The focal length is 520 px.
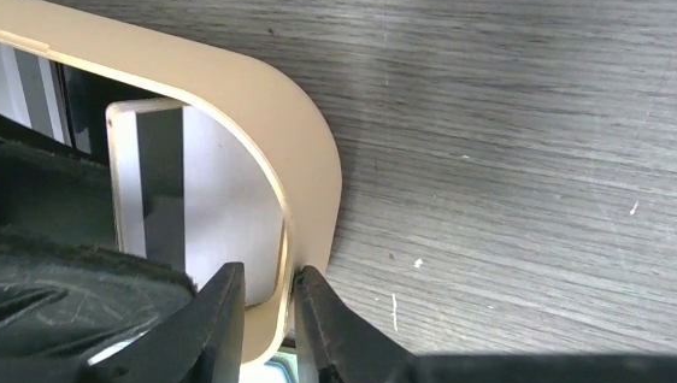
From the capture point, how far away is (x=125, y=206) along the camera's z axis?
147 millimetres

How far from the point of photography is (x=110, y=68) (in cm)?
13.1

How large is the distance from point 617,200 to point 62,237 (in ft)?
0.530

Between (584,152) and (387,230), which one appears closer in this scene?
(584,152)

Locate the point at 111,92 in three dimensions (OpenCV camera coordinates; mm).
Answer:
(-85, -37, 187)

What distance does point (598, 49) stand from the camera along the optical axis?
12.9cm

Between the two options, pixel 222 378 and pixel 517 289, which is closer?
pixel 222 378

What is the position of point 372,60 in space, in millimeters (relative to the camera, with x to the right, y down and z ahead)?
(9, -37, 150)

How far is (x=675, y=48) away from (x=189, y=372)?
0.122 m

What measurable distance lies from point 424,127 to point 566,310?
0.228 feet

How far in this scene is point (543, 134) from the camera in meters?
0.142

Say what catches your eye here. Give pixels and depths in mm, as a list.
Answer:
- upright card (159, 183): 151 mm

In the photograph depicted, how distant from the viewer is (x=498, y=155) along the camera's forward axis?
149 millimetres

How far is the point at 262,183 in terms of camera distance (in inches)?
6.48

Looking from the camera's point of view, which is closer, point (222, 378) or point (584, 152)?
point (222, 378)

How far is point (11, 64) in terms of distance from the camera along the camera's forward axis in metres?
0.185

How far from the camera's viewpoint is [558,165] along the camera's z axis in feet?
0.471

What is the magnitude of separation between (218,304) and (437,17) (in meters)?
0.090
